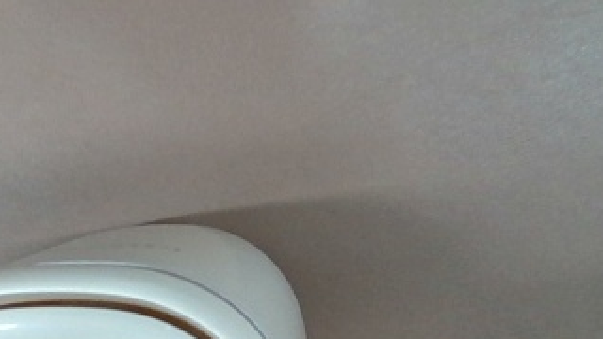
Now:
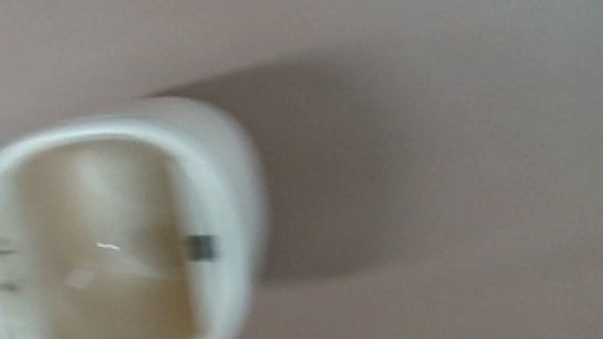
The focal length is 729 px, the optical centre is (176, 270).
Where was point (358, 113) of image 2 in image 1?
[443, 285]
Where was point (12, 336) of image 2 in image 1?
out of view
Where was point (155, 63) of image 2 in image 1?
[175, 180]
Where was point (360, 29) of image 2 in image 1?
[461, 174]
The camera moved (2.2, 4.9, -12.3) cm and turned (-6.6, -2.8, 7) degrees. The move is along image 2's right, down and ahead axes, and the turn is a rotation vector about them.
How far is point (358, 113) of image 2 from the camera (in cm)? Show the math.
In image 1: (443, 285)
Lens distortion: small
With the camera's turn undone = (443, 285) rotated by (6.6, 2.8, -7) degrees = (481, 165)
Parallax in x = 481 − 358 = 123 px
Pixels from centre = 481 − 176 = 305 px
Depth = (focal length × move right − pixels from centre × move ahead) ÷ parallax = (729 × 2.2 − 305 × (-12.3)) ÷ 123 = (1603.8 − (-3751.5)) ÷ 123 = 5355.3 ÷ 123 = 43.5 cm
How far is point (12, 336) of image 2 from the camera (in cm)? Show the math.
In image 1: out of view, so can't triangulate
Depth by eye ≈ 37.0 cm
